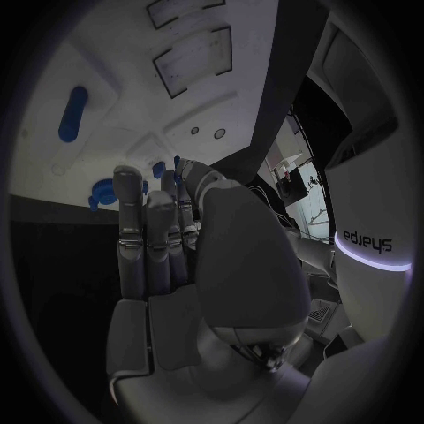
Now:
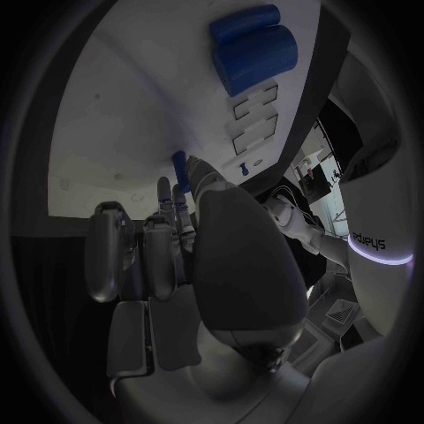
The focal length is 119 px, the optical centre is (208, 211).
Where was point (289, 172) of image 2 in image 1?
[265, 173]
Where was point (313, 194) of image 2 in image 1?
[289, 197]
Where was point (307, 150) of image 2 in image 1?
[285, 152]
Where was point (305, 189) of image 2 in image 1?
[281, 191]
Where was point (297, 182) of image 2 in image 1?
[274, 184]
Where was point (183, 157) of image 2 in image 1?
[81, 97]
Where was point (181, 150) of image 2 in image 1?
[84, 90]
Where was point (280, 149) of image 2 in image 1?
[251, 121]
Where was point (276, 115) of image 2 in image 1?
[231, 37]
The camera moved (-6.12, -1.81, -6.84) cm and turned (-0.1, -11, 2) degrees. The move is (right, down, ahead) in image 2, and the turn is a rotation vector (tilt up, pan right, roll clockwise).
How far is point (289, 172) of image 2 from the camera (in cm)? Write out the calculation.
In image 1: (265, 173)
Lens distortion: too large to triangulate
Depth ≈ 130.6 cm
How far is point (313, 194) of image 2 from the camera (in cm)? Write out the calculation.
In image 1: (289, 197)
Lens distortion: too large to triangulate
Depth ≈ 127.5 cm
